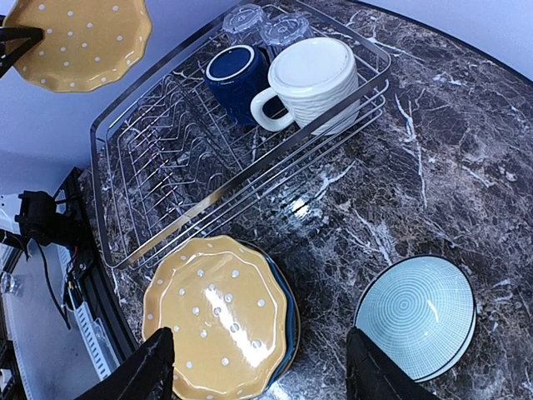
In the left-right direction, the cream ribbed mug seen at [312, 79] is displaced from the claw by 5 cm right.
Measured sideways from the fingers, the position of the pale green bowl seen at [420, 312] is 15 cm right.
For the fingertips to be even with the pale green bowl seen at [420, 312], the arm must advance 10 cm.
